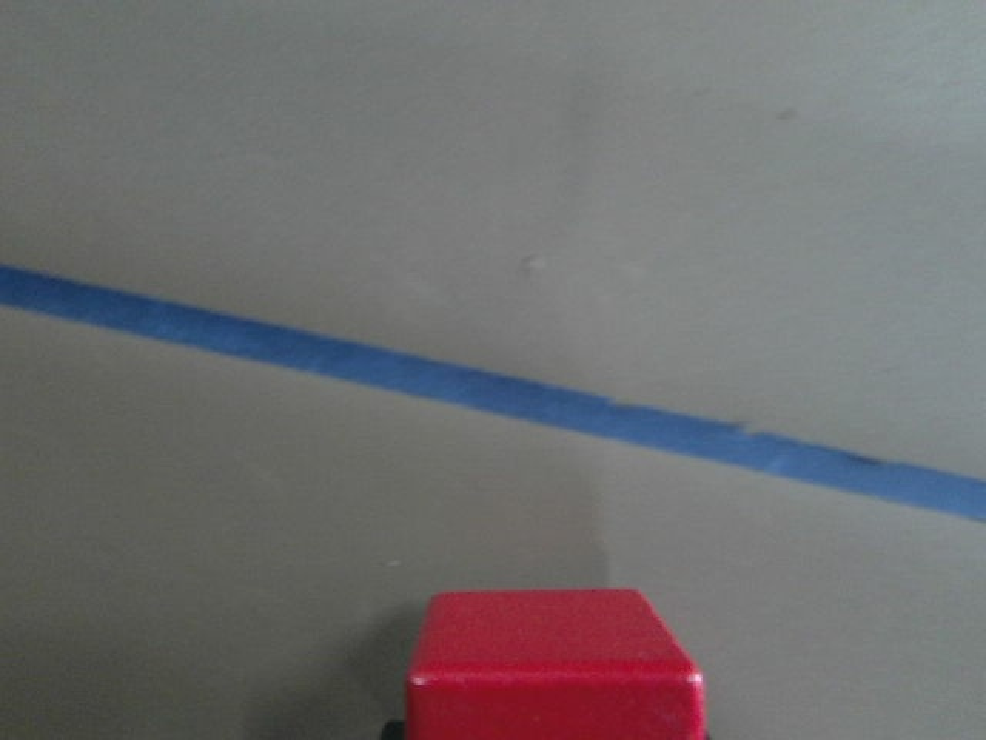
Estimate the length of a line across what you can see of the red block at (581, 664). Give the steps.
Real size: about 4.6 cm
Edge pixels: (412, 664), (694, 664)
Apparent size = 694 - 412 = 282 px
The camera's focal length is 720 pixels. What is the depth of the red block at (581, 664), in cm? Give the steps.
Depth = focal length * real size / apparent size = 720 * 4.6 / 282 = 11.7 cm
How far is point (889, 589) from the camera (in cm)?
17.4
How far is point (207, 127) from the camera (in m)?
0.176
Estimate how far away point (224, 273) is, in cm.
17.6
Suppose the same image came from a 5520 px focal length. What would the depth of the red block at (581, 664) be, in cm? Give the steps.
Depth = focal length * real size / apparent size = 5520 * 4.6 / 282 = 90.0 cm
